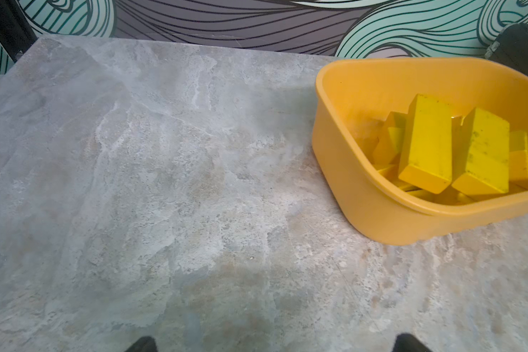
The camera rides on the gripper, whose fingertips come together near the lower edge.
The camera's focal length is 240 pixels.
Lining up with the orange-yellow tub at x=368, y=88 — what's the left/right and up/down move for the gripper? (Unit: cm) 9.1 right, 7.8 up
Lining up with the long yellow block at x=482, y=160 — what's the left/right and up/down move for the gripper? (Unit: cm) 14.5 right, 3.9 up
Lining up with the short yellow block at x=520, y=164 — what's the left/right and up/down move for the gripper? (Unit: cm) 19.8 right, 2.8 up
